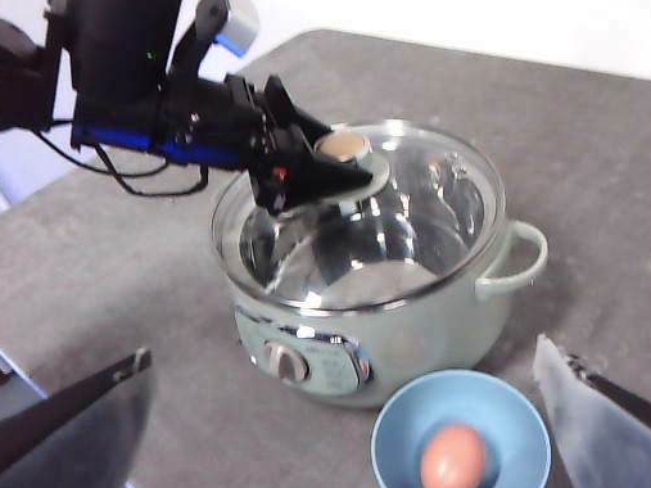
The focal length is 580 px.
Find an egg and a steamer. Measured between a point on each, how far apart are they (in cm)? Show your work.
Egg: at (452, 461), depth ≈ 40.4 cm
Steamer: at (444, 320), depth ≈ 41.8 cm
Difference across the image ≈ 9.7 cm
Depth difference = 41.8 - 40.4 = 1.4 cm
Total distance = √(difference across the image² + depth difference²) = √(9.7² + 1.4²) = 9.8 cm
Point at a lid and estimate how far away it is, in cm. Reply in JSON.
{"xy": [420, 217], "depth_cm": 56.1}
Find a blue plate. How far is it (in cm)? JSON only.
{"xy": [393, 461], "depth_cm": 41.8}
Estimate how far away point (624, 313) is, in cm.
51.8
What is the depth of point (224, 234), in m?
0.49
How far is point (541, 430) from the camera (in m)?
0.39
